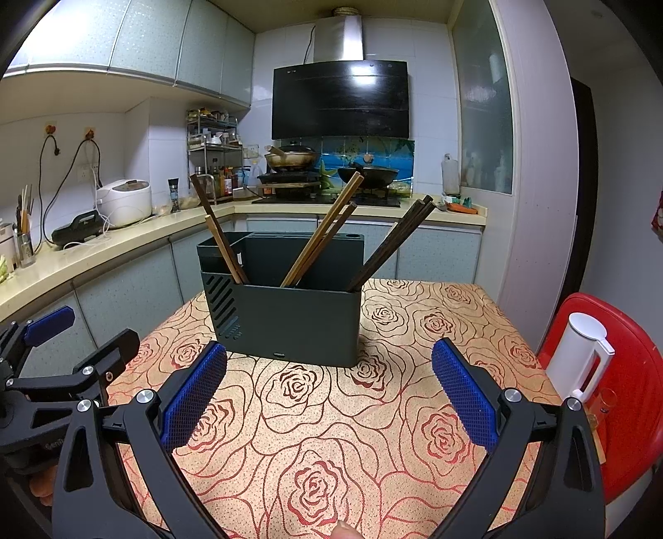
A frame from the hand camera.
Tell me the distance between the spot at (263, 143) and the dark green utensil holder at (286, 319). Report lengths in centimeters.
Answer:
Roughly 162.9cm.
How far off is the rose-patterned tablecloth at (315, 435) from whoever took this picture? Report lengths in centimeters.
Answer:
Maybe 22.4cm.
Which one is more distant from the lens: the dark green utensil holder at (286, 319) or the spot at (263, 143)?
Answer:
It would be the spot at (263, 143).
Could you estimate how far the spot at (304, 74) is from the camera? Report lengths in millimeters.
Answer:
1230mm.
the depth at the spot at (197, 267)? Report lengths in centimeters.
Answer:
Roughly 98.1cm from the viewpoint.
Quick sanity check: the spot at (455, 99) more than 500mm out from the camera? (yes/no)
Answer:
Yes
